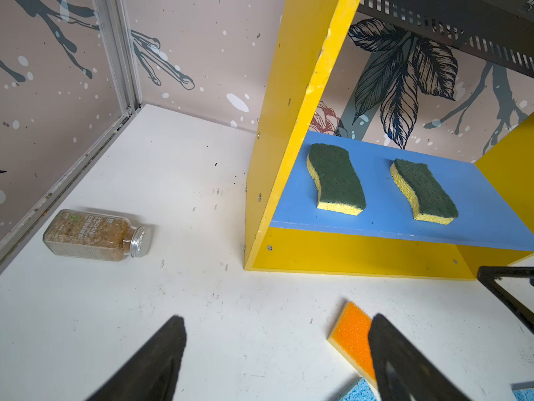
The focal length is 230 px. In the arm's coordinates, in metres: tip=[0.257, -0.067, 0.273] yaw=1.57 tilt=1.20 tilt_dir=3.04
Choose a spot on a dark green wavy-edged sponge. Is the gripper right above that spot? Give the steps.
Dark green wavy-edged sponge: at (340, 196)
Where the gripper would land: (218, 382)
Offset right in the image ≈ 0.119 m
Offset up in the image ≈ 0.176 m
Image right, in the arm's axes = (cos(yaw), sin(yaw)) = (cos(1.57), sin(1.57)) = (0.001, 1.000)
Image up, in the arm's axes = (-sin(yaw), cos(yaw)) = (-1.000, 0.001)
Move = offset right × image right + offset up × image up = 0.119 × (0.001, 1.000) + 0.176 × (-1.000, 0.001) = (-0.176, 0.119) m
Goal = tip + move = (0.257, -0.067) + (-0.176, 0.119) = (0.081, 0.052) m
Length of the move = √((-0.176)² + 0.119²) = 0.212 m
Lined up (within 0.02 m)? 0.212 ≥ 0.02, so no
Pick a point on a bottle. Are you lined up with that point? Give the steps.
Bottle: at (81, 234)
Where the gripper would land: (218, 382)
Offset right in the image ≈ -0.207 m
Offset up in the image ≈ 0.141 m
Image right, in the arm's axes = (cos(yaw), sin(yaw)) = (cos(1.57), sin(1.57)) = (0.001, 1.000)
Image up, in the arm's axes = (-sin(yaw), cos(yaw)) = (-1.000, 0.001)
Move = offset right × image right + offset up × image up = -0.207 × (0.001, 1.000) + 0.141 × (-1.000, 0.001) = (-0.141, -0.207) m
Goal = tip + move = (0.257, -0.067) + (-0.141, -0.207) = (0.116, -0.274) m
Length of the move = √((-0.141)² + (-0.207)²) = 0.250 m
Lined up (within 0.02 m)? 0.250 ≥ 0.02, so no
